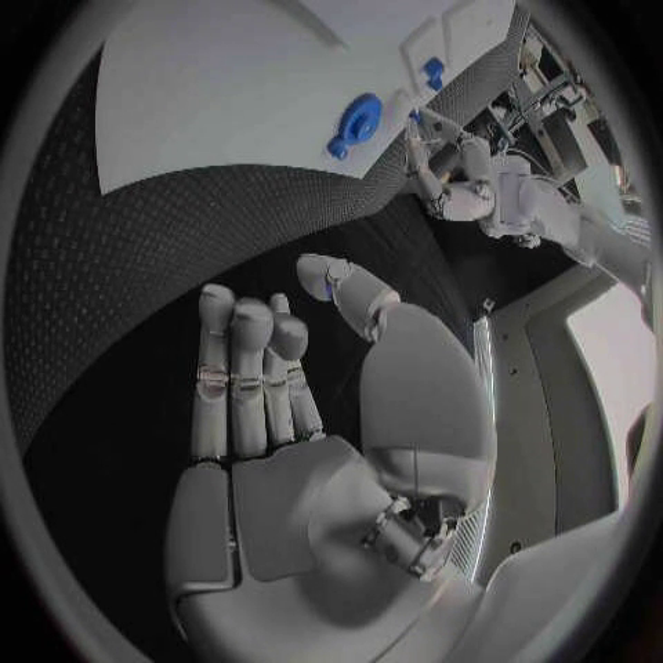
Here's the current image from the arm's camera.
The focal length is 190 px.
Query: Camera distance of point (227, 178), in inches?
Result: Its depth is about 5.3 in.
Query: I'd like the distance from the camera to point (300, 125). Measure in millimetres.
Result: Point (300, 125) sits about 128 mm away.
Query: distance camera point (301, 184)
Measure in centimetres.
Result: Roughly 22.0 cm from the viewpoint.
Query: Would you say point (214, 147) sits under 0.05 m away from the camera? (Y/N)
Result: N
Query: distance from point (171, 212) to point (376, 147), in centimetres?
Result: My estimate is 29.7 cm.
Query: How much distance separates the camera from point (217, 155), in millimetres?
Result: It's about 102 mm away.
